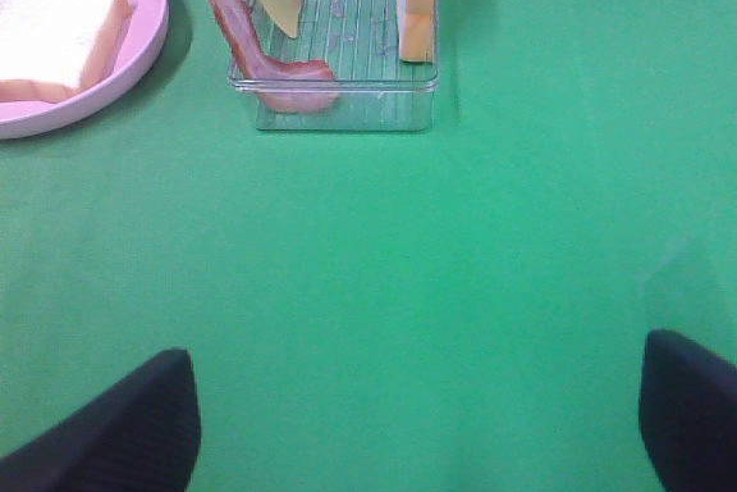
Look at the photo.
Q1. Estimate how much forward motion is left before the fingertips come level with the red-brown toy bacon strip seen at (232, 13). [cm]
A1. 32.2 centimetres.

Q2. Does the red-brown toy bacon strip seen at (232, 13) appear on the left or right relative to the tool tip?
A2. Left.

